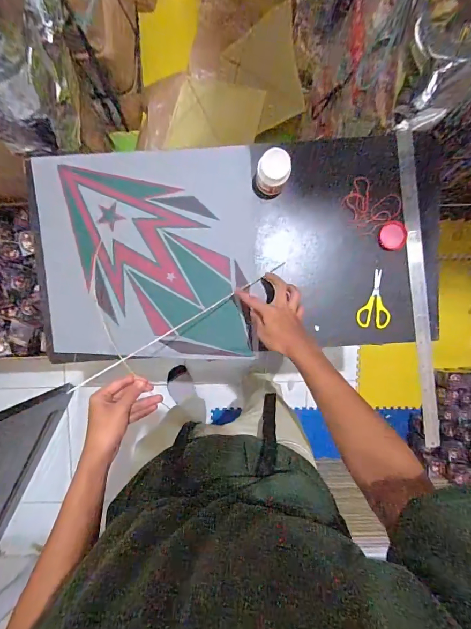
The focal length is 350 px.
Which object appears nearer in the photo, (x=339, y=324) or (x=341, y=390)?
(x=341, y=390)

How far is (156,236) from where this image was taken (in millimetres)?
724

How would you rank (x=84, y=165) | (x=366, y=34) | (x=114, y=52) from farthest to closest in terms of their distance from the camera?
(x=114, y=52) → (x=366, y=34) → (x=84, y=165)

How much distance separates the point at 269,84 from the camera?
55.06 inches

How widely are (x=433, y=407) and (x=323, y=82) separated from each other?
0.950 meters

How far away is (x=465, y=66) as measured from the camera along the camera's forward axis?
2.000 feet

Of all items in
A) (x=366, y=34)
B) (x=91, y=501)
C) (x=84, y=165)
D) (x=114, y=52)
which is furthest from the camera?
(x=114, y=52)

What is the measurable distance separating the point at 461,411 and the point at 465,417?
2.9cm

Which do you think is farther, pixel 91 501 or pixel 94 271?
pixel 94 271

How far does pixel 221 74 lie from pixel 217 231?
1033 millimetres

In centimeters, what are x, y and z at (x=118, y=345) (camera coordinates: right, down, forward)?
(-23.9, 6.6, 71.8)

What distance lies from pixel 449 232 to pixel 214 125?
1.121 metres

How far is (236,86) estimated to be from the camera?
145.1cm

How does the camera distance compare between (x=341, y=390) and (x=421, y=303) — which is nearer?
(x=341, y=390)

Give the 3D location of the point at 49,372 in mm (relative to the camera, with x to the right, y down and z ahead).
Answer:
(-890, 283, 1667)

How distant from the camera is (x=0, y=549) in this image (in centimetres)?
135.2

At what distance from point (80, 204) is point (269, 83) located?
102.7 cm

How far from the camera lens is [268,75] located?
1387 millimetres

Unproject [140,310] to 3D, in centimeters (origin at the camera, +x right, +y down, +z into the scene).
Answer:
(-19.5, -0.5, 72.6)

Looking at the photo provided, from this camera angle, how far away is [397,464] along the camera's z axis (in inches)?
16.54

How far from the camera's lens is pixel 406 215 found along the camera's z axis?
27.92 inches

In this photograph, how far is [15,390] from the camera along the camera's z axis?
5.169 feet

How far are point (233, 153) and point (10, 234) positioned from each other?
69.7 cm
